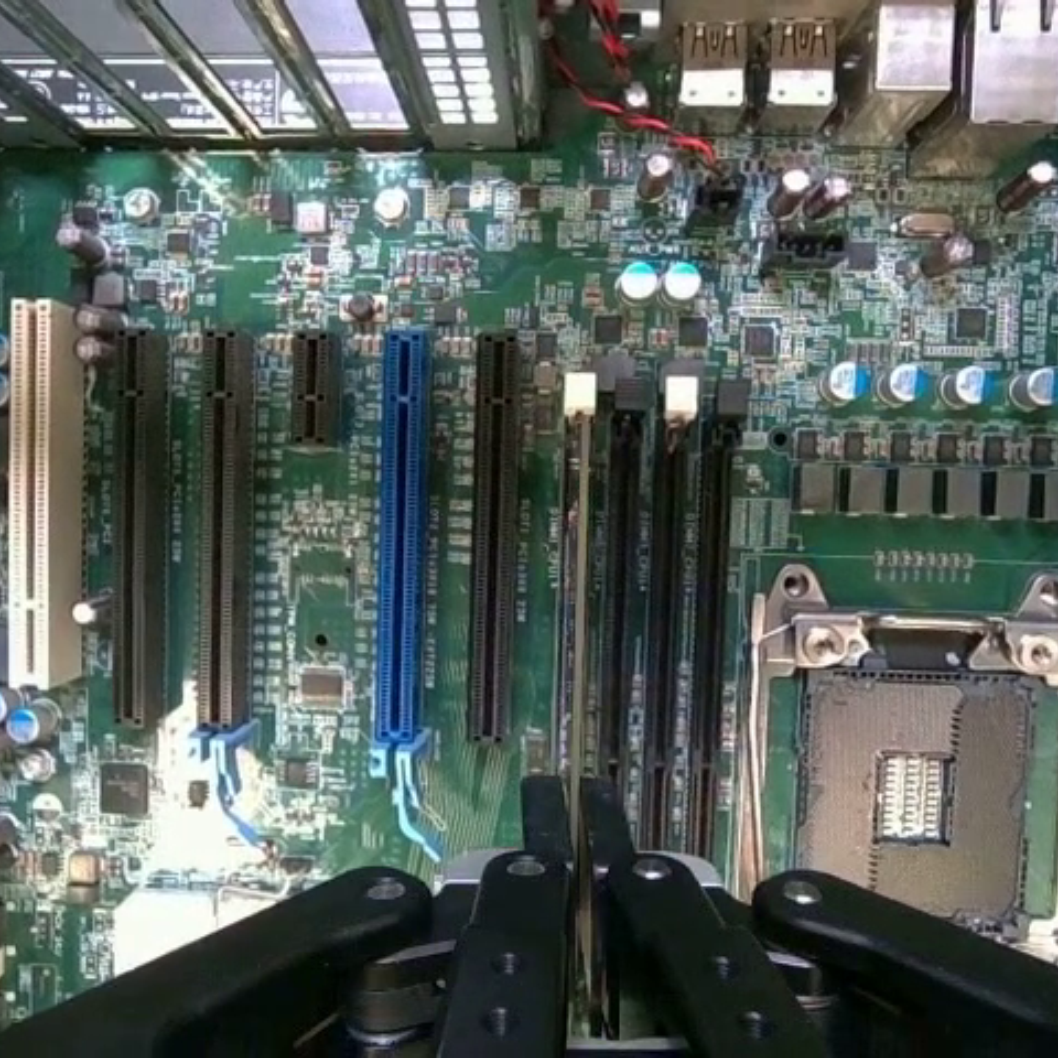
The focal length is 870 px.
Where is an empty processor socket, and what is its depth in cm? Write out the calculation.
Location: (913, 792)
Opposite edges: (804, 787), (1026, 799)
Apparent size = √((1026 - 804)² + (799 - 787)²) = 222 px
Actual size ≈ 4.9 cm
Depth = focal length · actual size / apparent size = 870 · 4.9 / 222 = 19.2 cm
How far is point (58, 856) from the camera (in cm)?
20.7
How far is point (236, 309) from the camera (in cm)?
19.9
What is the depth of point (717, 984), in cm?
8.1
